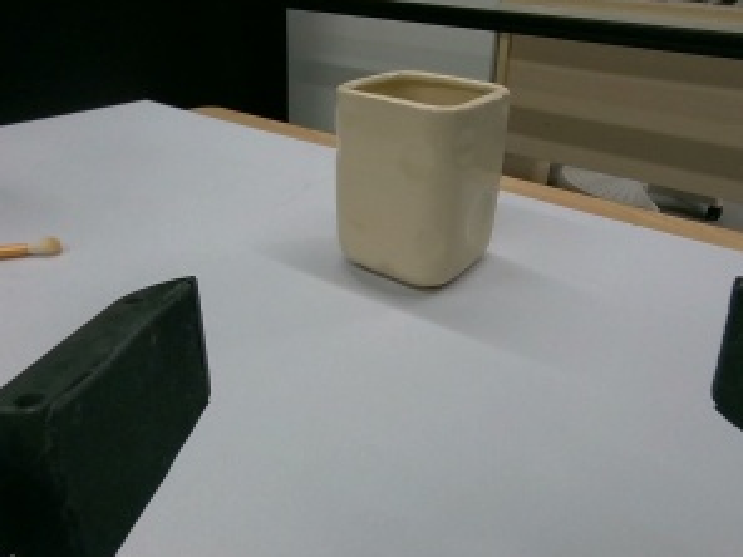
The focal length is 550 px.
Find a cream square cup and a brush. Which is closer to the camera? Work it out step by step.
Cream square cup: pixel (420, 119), depth: about 26.7 cm
Brush: pixel (46, 247), depth: about 33.2 cm
Depths: 26.7 < 33.2
Closer to the camera: cream square cup
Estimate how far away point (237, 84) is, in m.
1.587
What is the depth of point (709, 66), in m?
1.216
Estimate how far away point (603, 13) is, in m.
1.272
